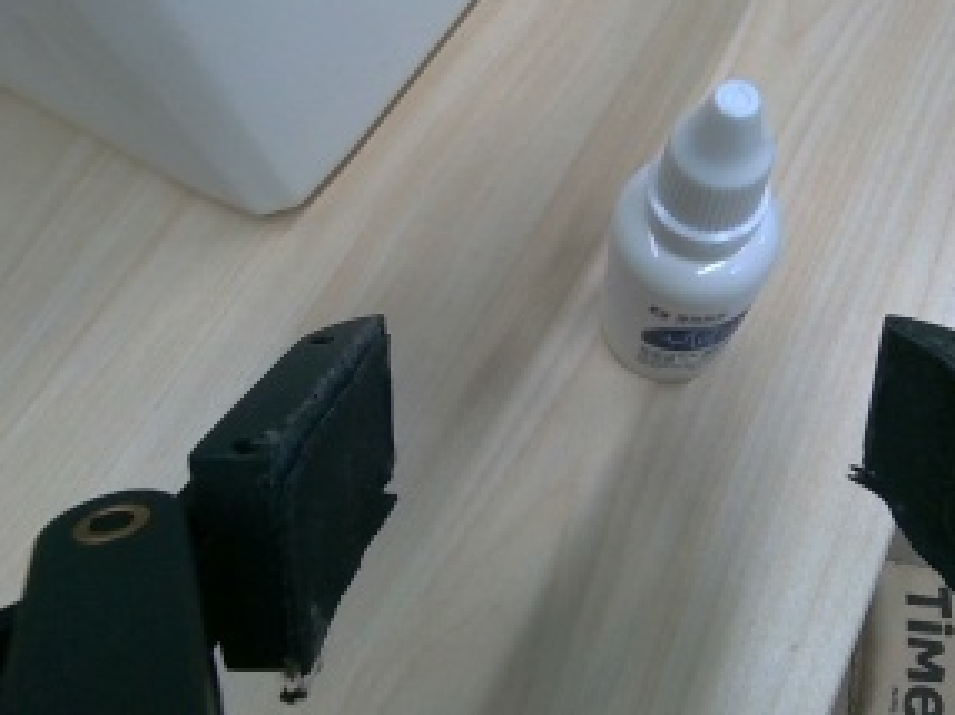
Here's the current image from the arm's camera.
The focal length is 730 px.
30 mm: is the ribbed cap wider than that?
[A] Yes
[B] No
[B]
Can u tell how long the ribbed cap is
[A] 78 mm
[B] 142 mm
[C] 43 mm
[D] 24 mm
[D]
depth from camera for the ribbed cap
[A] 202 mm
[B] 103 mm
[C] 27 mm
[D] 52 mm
[B]
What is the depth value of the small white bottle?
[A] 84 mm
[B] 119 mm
[B]
